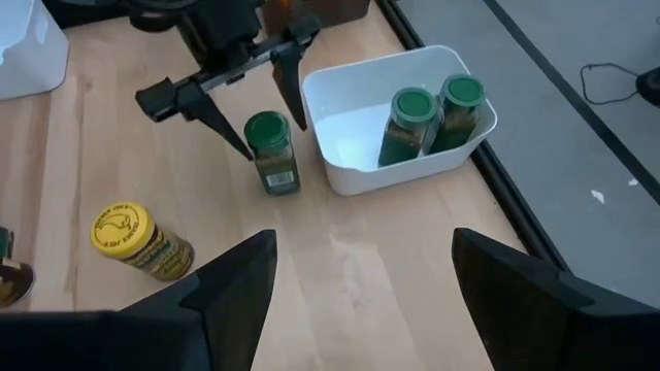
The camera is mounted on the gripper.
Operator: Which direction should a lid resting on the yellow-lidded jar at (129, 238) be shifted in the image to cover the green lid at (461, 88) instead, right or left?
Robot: Right.
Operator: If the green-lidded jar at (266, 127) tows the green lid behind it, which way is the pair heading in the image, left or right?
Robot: Left.
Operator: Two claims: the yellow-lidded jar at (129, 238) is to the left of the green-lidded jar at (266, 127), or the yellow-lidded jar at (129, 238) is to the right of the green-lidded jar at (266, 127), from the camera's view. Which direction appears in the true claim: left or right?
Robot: Left.
